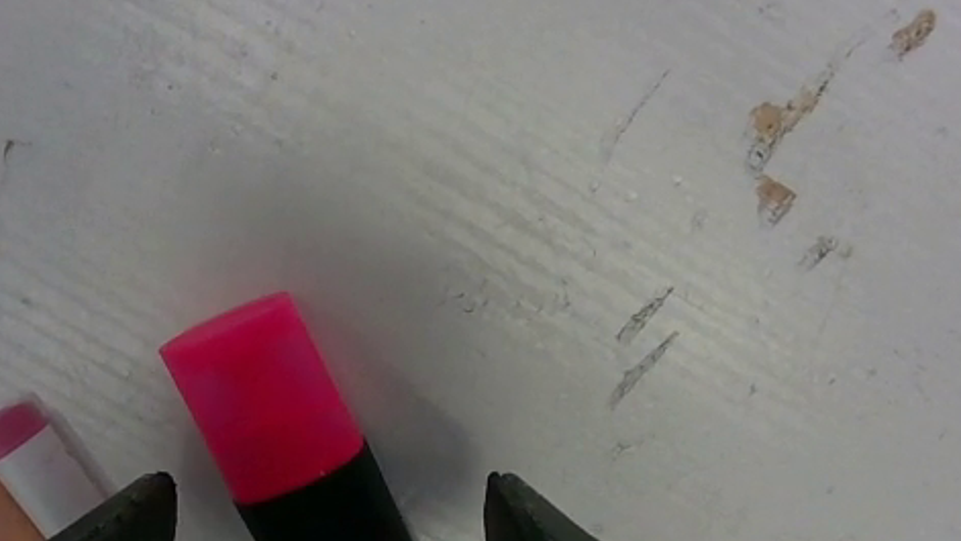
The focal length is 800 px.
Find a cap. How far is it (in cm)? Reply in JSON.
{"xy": [251, 376], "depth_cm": 13.8}
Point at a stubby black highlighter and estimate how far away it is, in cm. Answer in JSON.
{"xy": [292, 452], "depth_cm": 14.1}
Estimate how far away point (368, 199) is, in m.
0.148
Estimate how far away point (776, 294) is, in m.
0.156
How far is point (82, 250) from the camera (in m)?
0.147
